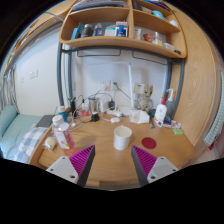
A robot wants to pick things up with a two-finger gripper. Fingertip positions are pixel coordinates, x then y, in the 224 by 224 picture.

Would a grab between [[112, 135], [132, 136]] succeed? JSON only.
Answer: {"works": true}

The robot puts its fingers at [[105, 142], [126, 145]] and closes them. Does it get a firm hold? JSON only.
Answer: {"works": false, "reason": "slips"}

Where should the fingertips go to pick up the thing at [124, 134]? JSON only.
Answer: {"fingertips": [[112, 134], [132, 137]]}

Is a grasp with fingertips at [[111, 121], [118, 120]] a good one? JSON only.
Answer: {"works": false, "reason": "finger_hits_object"}

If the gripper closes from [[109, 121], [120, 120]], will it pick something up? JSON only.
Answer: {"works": true}

